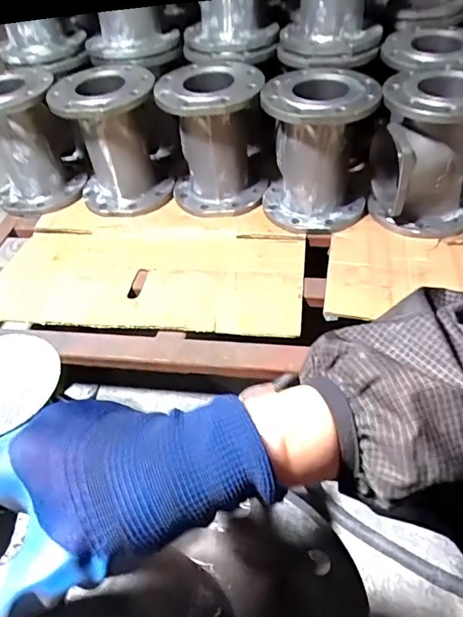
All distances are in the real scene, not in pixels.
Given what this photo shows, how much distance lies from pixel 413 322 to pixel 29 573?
21.6 centimetres

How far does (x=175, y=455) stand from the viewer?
20.9 centimetres

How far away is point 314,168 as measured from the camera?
1029 millimetres

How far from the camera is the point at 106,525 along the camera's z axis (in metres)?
0.197

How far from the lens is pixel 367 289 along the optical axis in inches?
32.97

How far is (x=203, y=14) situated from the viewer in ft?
3.407

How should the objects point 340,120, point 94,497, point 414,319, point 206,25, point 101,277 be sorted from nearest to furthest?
point 94,497
point 414,319
point 340,120
point 101,277
point 206,25

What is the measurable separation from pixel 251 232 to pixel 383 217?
0.914ft

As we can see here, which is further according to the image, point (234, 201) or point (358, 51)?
point (234, 201)

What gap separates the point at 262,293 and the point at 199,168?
0.379 metres

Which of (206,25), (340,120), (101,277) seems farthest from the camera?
(206,25)

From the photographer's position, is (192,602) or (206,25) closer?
(192,602)

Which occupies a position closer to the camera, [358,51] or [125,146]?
[358,51]

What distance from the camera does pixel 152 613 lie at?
243 mm

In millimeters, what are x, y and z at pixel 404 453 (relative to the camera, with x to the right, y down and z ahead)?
(80, 67, 219)

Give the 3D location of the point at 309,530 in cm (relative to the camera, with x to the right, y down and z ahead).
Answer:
(5.7, 16.3, 34.7)

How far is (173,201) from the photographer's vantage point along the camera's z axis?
3.606ft

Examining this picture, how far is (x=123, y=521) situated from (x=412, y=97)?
88.5 centimetres

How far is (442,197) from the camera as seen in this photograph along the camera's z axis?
2.991ft

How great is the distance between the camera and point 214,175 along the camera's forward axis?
41.61 inches

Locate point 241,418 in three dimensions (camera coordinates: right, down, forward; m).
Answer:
(0.004, 0.052, 0.221)

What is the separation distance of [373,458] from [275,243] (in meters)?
0.797

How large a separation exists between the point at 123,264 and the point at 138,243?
7.2 centimetres
